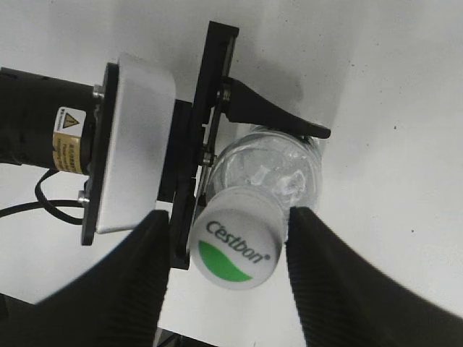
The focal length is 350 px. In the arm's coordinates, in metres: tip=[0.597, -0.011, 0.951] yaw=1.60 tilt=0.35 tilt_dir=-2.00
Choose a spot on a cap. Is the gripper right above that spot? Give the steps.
Cap: at (235, 248)
Where the gripper would land: (230, 234)
Error right in the image ~ 0.004 m
Error up in the image ~ -0.001 m
Image right, in the arm's axes = (cos(yaw), sin(yaw)) = (cos(1.60), sin(1.60)) = (-0.029, 1.000)
Image up, in the arm's axes = (-sin(yaw), cos(yaw)) = (-1.000, -0.029)
Move = error right * image right + error up * image up = 0.004 * (-0.029, 1.000) + (-0.001) * (-1.000, -0.029) = (0.001, 0.004) m
Target = tip + move = (0.597, -0.011) + (0.001, 0.004) = (0.598, -0.007) m
Length of the move = sqrt(0.001**2 + 0.004**2) = 0.004 m
Lined up (within 0.02 m)? 0.004 < 0.02, so yes
